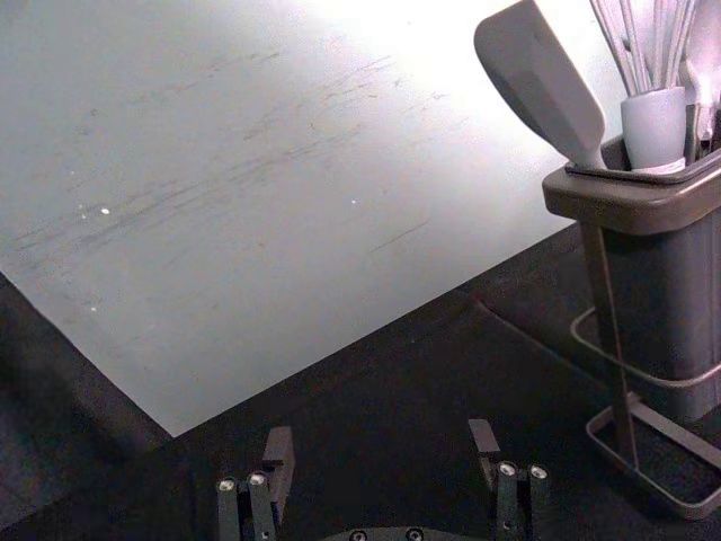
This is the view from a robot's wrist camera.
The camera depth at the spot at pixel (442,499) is 0.25 m.
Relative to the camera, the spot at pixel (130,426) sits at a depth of 0.60 m.
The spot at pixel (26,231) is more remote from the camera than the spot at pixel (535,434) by 0.30 m.
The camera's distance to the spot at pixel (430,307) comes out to 0.44 m.
